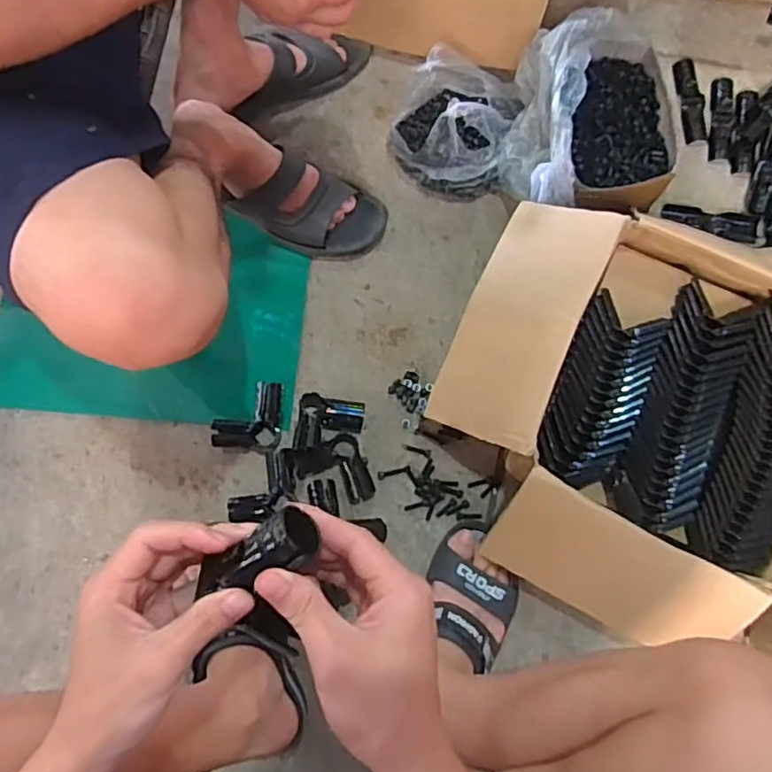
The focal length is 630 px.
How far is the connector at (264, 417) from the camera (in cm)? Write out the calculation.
Edges: (210, 426), (281, 425)
Physical span ≈ 8.8 cm
Span in the image = √((281 - 210)² + (426 - 425)²) = 71 px
Depth = focal length · physical span / span in the image = 630 · 8.8 / 71 = 78.1 cm
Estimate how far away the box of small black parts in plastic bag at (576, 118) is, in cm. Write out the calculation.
Edges: (587, 7), (587, 208)
Physical span ≈ 26.7 cm
Span in the image = 208 - 7 = 201 px
Depth = focal length · physical span / span in the image = 630 · 26.7 / 201 = 83.7 cm
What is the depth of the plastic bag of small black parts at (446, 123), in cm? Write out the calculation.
Edges: (484, 69), (428, 192)
Physical span ≈ 18.0 cm
Span in the image = √((484 - 428)² + (192 - 69)²) = 135 px
Depth = focal length · physical span / span in the image = 630 · 18.0 / 135 = 84.0 cm
